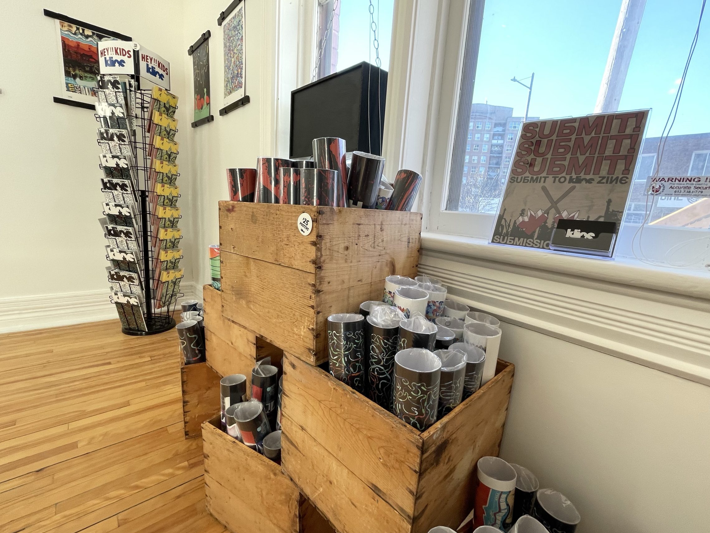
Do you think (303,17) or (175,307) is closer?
(303,17)

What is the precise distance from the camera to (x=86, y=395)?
4.94ft

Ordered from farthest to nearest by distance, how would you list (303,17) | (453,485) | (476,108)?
(303,17) → (476,108) → (453,485)

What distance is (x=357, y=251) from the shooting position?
683 millimetres

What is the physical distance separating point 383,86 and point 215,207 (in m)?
1.68

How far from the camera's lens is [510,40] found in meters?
0.89

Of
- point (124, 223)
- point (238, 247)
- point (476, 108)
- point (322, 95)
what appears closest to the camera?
point (238, 247)

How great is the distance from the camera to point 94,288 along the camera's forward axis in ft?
8.27

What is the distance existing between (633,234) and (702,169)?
15 centimetres

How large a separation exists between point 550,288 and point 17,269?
3.18 metres

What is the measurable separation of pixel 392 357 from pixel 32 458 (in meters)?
1.44

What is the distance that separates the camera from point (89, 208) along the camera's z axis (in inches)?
96.8

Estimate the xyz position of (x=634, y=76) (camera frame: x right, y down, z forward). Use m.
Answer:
(0.61, -0.41, 0.67)

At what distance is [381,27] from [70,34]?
238 centimetres

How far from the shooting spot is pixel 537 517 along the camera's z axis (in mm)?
567

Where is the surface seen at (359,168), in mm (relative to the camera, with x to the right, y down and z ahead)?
(13, -223, 720)

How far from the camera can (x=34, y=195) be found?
2.24 metres

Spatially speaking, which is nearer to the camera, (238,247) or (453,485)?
(453,485)

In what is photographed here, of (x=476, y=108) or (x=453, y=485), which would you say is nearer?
(x=453, y=485)

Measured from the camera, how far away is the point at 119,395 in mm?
1511

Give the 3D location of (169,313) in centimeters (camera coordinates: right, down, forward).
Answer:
(-149, 38, 254)

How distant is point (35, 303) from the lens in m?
2.27

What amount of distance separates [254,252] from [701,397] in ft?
2.95
